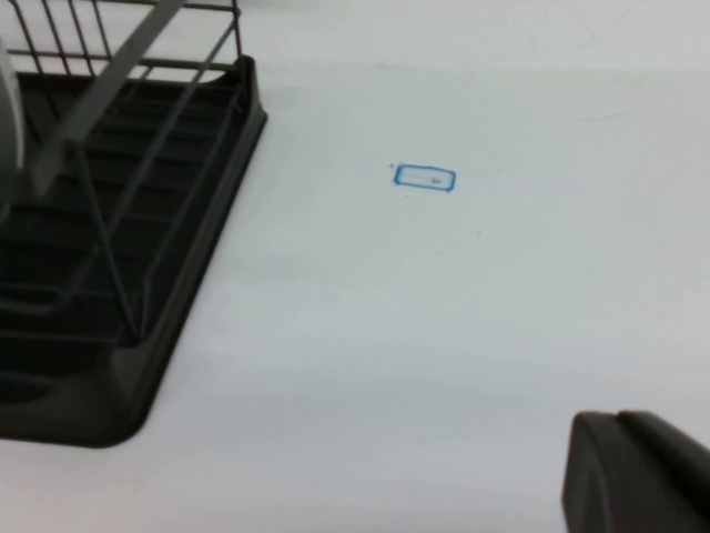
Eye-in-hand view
- Estimate the distance between the camera and the point at column 320, row 338. (in millimeters) Roughly is fine.
- about 332 mm
- Estimate the distance between the camera and the point at column 486, row 426. (in millimeters) Roughly is fine.
- about 300 mm
- Estimate the distance between the camera and the point at column 489, row 190. (in millimeters) Roughly is fine.
- about 424 mm
- Estimate the distance between the camera and the point at column 630, row 69. (in millimeters) Roughly is fine.
- about 538 mm
- Estimate the distance between the camera and the point at column 212, row 224. (in millimeters) Roughly is fine.
- about 376 mm
- Estimate the distance between the camera and the point at column 403, row 335. (in millimeters) Roughly is fine.
- about 335 mm
- Does the point at column 563, row 396 sit beyond the 600 mm mark from the camera?
- no
